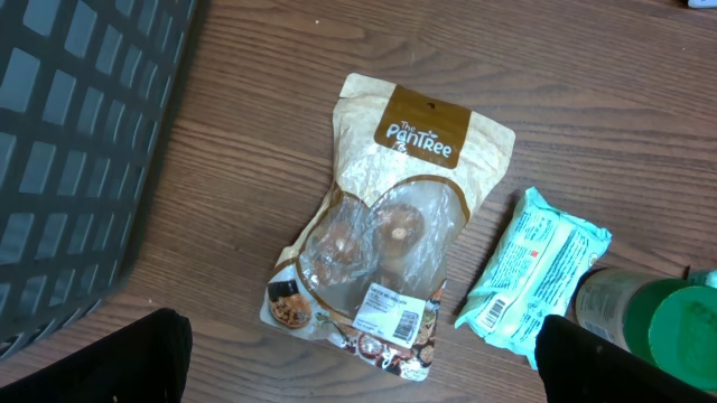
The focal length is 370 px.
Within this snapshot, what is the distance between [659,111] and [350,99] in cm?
27.2

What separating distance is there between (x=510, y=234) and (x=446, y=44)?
6.91 inches

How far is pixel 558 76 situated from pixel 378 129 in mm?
172

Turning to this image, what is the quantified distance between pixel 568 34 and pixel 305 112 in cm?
24.5

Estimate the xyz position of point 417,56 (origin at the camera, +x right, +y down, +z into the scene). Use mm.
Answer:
(51, -130, 323)

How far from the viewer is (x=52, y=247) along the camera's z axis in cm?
19.9

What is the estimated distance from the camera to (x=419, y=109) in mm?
303

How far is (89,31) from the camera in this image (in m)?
0.183

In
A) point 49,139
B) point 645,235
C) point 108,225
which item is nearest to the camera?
point 49,139

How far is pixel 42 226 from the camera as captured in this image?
0.187m

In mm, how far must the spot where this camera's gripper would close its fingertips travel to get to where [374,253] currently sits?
187

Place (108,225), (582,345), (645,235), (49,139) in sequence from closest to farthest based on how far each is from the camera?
(582,345), (49,139), (108,225), (645,235)

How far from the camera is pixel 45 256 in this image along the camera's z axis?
0.195 m

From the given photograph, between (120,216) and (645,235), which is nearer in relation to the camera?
(120,216)

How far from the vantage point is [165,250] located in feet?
1.041

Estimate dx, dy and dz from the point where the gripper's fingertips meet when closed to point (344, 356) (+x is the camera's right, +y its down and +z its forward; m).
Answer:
(-0.012, 0.098, 0.215)

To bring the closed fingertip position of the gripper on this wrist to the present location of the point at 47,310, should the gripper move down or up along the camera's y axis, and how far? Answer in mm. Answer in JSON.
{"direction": "down", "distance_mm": 29}

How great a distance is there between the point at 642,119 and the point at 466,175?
0.574 ft

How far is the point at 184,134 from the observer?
1.057ft

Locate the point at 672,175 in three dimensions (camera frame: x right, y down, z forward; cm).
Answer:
(27.2, -2.4, 31.3)

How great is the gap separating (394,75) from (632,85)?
0.690 feet

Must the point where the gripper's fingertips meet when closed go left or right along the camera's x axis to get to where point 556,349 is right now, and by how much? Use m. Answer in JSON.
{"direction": "right", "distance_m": 0.048}

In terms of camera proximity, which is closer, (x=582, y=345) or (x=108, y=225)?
(x=582, y=345)

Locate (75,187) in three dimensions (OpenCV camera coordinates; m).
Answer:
(-0.161, -0.009, 0.204)

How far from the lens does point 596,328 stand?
0.899 feet

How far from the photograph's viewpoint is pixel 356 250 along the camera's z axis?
0.923ft
